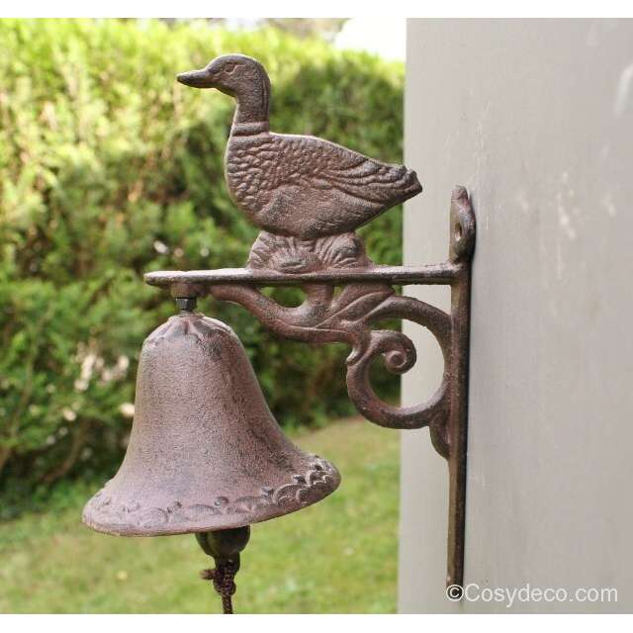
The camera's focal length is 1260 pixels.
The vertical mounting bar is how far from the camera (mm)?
It's roughly 568 millimetres from the lens.
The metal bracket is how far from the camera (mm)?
It's roughly 558 millimetres from the lens.
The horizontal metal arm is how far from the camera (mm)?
It's roughly 545 millimetres from the lens.
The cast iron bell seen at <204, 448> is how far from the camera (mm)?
It's roughly 538 millimetres from the lens.
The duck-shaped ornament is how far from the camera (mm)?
It's roughly 546 millimetres from the lens.
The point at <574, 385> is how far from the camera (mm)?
It's roughly 445 millimetres from the lens.
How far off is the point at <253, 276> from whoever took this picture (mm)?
Approximately 549 millimetres.
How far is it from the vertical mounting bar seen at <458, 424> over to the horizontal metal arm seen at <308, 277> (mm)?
The distance is about 97 millimetres.
